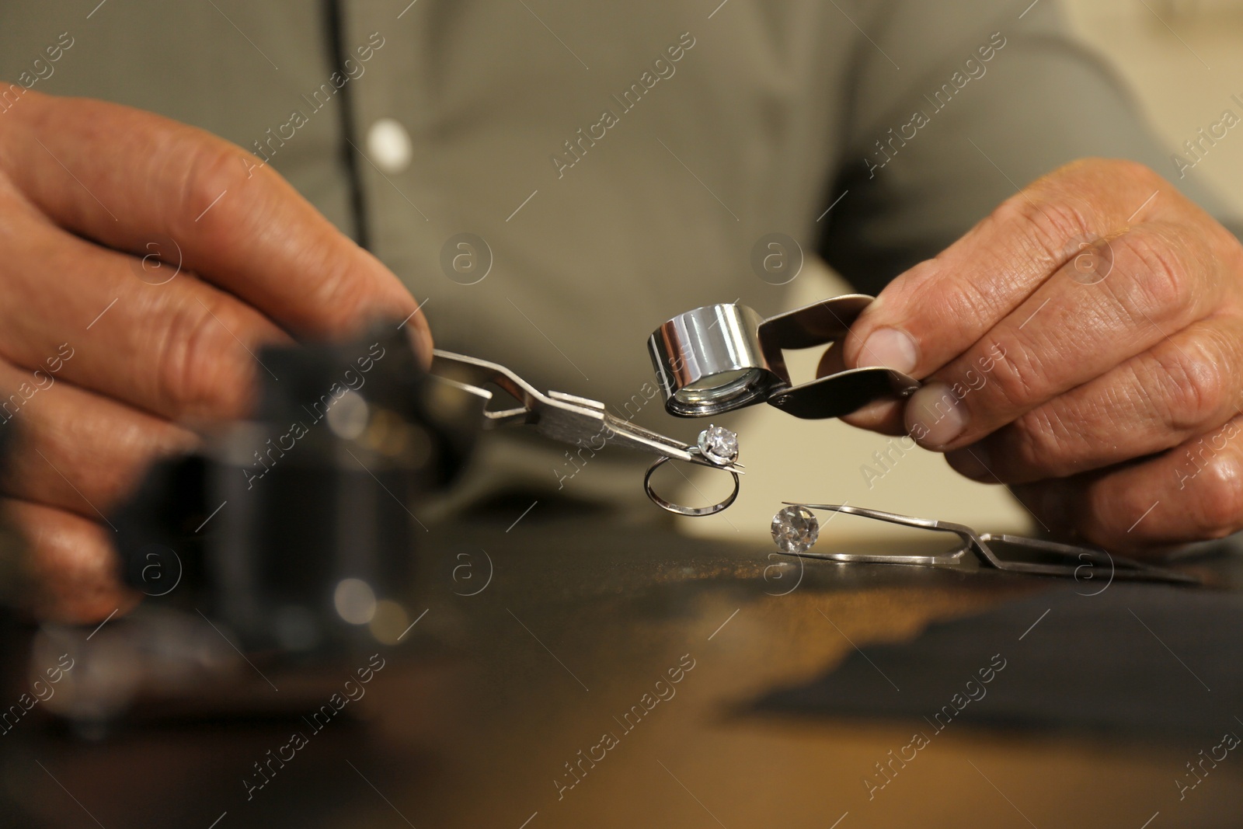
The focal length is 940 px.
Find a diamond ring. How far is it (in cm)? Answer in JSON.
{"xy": [715, 456], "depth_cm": 19.3}
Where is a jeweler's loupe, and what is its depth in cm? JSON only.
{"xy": [757, 360], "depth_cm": 18.9}
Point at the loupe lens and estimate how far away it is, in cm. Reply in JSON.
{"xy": [720, 387], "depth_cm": 20.2}
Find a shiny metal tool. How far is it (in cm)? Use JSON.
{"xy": [981, 546], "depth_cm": 20.5}
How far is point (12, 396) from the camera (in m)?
0.179
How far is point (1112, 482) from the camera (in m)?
0.239
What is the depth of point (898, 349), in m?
0.205
